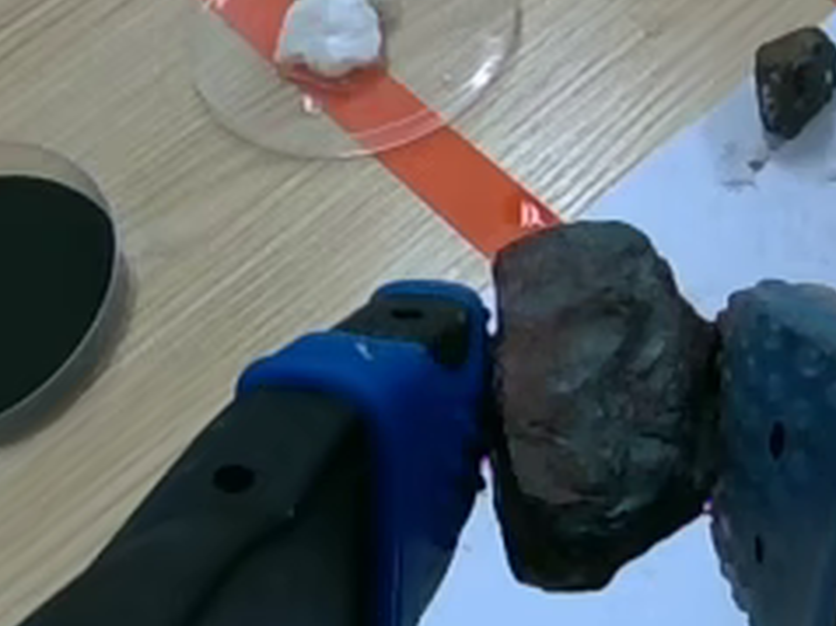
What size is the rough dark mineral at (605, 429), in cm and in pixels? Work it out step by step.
True size ~ 3.7 cm
Opposite edges: (605, 225), (605, 585)
Apparent size = 585 - 225 = 360 px
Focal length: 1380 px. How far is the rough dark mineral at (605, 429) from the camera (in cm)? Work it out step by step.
Distance = focal length * true size / apparent size = 1380 * 3.7 / 360 = 14.2 cm
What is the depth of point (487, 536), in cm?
29.8
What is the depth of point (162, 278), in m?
0.348
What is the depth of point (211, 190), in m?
0.360
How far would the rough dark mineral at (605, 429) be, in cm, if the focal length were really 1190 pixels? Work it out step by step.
Distance = focal length * true size / apparent size = 1190 * 3.7 / 360 = 12.2 cm
